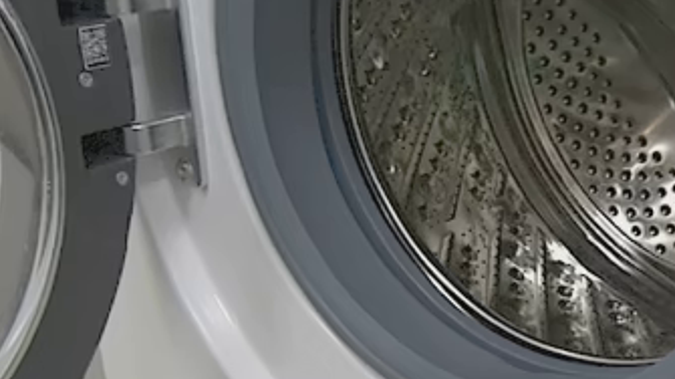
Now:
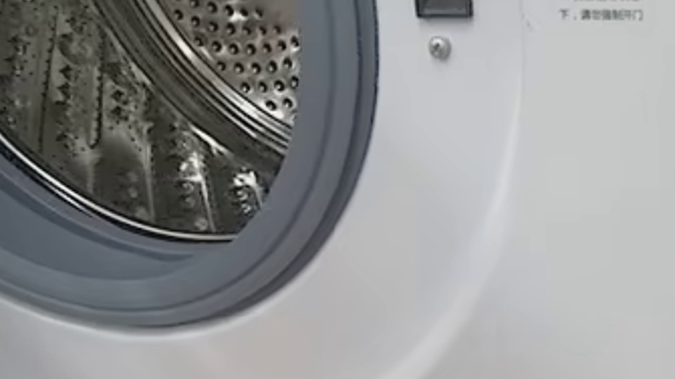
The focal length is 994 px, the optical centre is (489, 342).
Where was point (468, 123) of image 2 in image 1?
out of view
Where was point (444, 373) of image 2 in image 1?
out of view
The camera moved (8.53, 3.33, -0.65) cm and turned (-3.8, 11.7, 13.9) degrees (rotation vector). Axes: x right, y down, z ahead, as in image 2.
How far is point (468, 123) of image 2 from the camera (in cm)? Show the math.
In image 1: out of view, so can't triangulate
Estimated depth ≈ 40.1 cm
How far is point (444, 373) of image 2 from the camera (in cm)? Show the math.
In image 1: out of view, so can't triangulate
Estimated depth ≈ 44.7 cm
